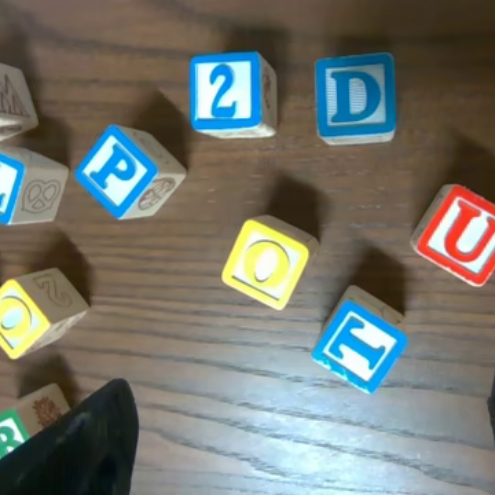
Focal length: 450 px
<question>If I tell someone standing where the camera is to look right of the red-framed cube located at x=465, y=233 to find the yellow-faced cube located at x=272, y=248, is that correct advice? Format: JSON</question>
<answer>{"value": "no"}</answer>
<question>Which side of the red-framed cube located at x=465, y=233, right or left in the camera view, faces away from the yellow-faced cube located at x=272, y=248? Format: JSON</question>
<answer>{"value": "right"}</answer>
